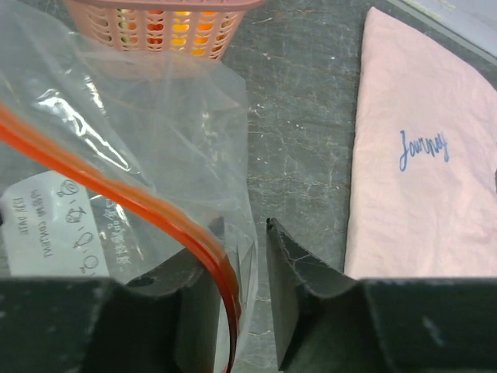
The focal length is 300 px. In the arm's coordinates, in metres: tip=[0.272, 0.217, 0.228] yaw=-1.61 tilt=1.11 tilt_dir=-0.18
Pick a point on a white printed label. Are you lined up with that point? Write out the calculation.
White printed label: at (49, 227)
Where the gripper would land if it went straight down: (196, 238)
Error right in the picture ≈ -0.110 m
Error up in the picture ≈ 0.000 m
Picture right, in the arm's axes = (cos(yaw), sin(yaw)) = (cos(-1.61), sin(-1.61)) = (-0.039, -0.999)
Picture up, in the arm's axes = (-sin(yaw), cos(yaw)) = (0.999, -0.039)
Move = error right · picture right + error up · picture up = -0.110 · (-0.039, -0.999) + 0.000 · (0.999, -0.039) = (0.004, 0.110) m
New position = tip + move = (0.272, 0.217) + (0.004, 0.110) = (0.276, 0.327) m
Distance to move = √(0.004² + 0.110²) = 0.110 m
Lined up (within 0.02 m)? 0.110 ≥ 0.02, so no
